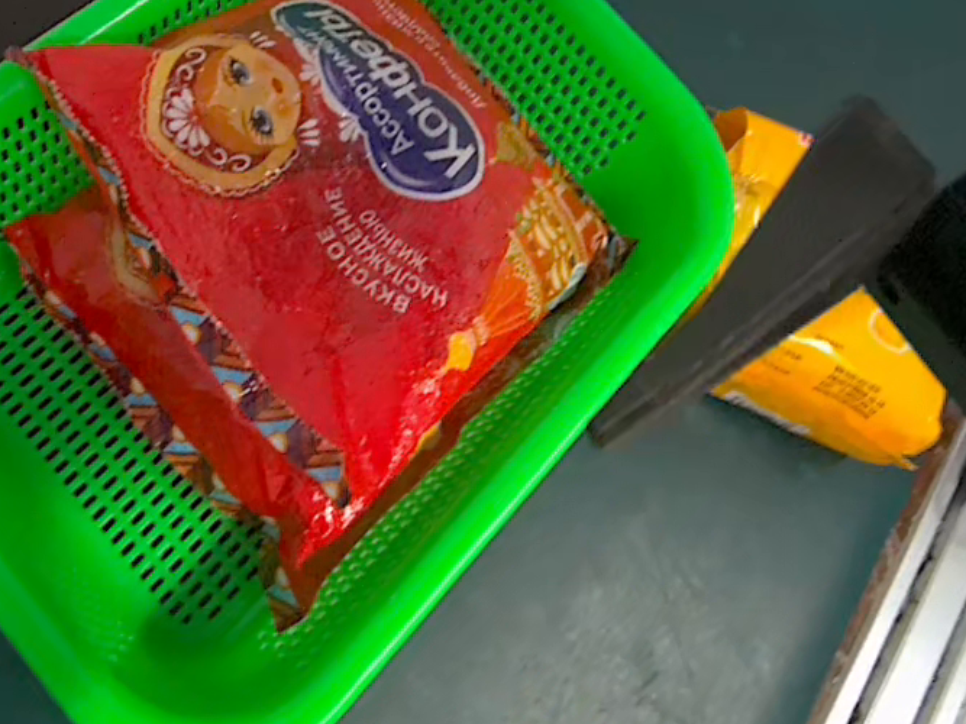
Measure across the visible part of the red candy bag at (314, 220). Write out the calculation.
Actual size ≈ 21.0 cm
Edge pixels: (118, 363), (492, 91)
Apparent size = √((492 − 118)² + (363 − 91)²) = 462 px
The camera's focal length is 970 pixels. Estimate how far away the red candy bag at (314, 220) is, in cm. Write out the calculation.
Depth = focal length × actual size ÷ apparent size = 970 × 21.0 ÷ 462 = 44.1 cm
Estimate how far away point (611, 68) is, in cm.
48.4
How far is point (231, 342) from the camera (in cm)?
37.6
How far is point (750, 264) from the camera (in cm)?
18.0
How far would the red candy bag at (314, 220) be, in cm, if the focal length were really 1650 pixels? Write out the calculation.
Depth = focal length × actual size ÷ apparent size = 1650 × 21.0 ÷ 462 = 75.0 cm
